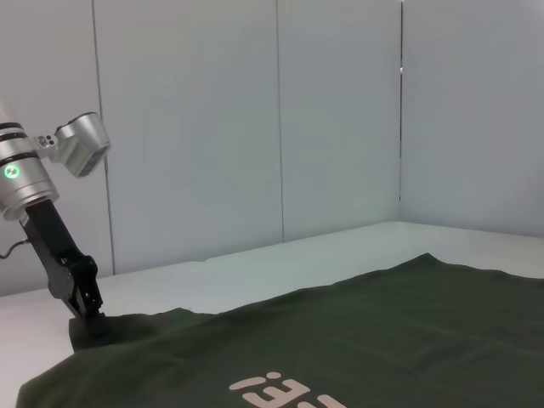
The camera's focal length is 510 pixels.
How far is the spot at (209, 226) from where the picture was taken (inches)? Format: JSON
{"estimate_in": 40.6}
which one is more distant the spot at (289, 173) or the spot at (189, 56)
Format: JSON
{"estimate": "spot at (289, 173)"}
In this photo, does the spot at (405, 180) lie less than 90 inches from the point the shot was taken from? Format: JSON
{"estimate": true}
